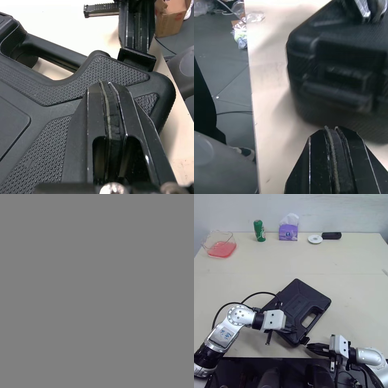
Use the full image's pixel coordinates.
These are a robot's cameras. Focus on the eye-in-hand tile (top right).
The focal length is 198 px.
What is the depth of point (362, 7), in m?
0.10
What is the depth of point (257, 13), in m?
0.31
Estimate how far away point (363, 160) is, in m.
0.07
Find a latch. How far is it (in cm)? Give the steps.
Location: (342, 85)
Opposite edges: (334, 104), (351, 45)
Apparent size = sqrt((351 - 334)^2 + (104 - 45)^2) = 61 px
Real size ≈ 3.0 cm
Distance = focal length * real size / apparent size = 198 * 3.0 / 61 = 9.7 cm
